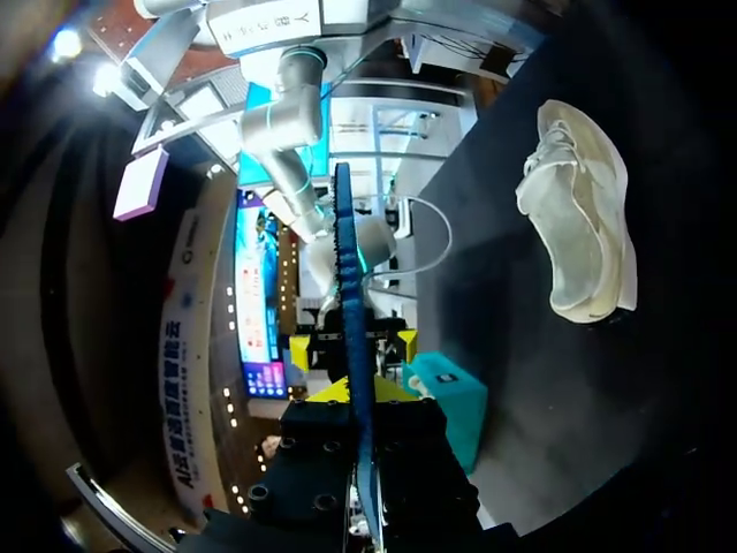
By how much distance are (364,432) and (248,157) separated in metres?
1.825

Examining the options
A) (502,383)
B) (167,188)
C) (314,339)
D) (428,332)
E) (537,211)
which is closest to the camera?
(537,211)

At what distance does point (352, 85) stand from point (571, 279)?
2157mm

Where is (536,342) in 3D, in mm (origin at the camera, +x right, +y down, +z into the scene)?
(295, 105, 339)

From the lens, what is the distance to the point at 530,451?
0.292 metres

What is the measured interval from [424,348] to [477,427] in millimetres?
536

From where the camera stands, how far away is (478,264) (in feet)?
1.822

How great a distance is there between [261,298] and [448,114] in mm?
6270

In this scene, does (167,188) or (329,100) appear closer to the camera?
(329,100)

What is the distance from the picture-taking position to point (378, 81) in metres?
1.443

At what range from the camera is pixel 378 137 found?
222.0 centimetres

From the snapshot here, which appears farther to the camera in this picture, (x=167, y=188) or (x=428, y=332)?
(x=167, y=188)

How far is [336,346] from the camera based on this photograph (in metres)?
0.299

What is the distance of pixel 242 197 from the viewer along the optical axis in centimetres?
606.1

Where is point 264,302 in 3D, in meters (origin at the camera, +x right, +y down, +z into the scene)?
(-2.883, 0.578, 6.465)

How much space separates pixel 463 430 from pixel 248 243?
22.840ft

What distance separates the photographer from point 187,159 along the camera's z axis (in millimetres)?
3543

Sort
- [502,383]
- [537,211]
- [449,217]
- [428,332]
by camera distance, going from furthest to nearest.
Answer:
[428,332]
[449,217]
[502,383]
[537,211]

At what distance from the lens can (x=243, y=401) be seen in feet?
19.610

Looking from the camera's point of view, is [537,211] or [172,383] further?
[172,383]

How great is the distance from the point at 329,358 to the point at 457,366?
49.6 cm

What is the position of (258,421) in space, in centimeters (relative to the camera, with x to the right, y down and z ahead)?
(-332.3, 428.8, 610.5)

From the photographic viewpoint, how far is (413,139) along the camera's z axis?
315.0 cm
